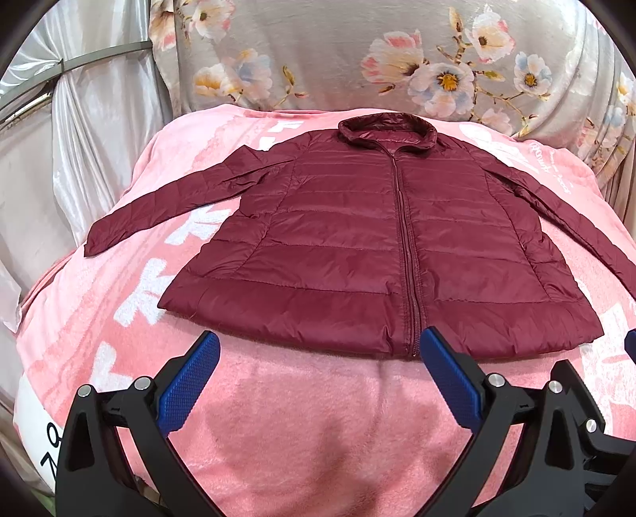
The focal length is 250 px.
1. how far between the maroon quilted puffer jacket @ [382, 247] and the pink fleece blanket @ [310, 430]
In inches, please. Return JSON.
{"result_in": 7.4}
2. In this picture, how far from the camera is the pink fleece blanket @ [310, 430] in inches? Return JSON.
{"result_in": 5.9}
3. is the surface at [456, 82] behind the surface at [506, 269] depth-wise
Return JSON.
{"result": true}
4. How far back from the lens is the maroon quilted puffer jacket @ [382, 247] in inches? Return JSON.
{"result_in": 10.0}
5. Report the depth value at the surface at [466, 374]. In inches, please. Return JSON.
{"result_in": 2.7}
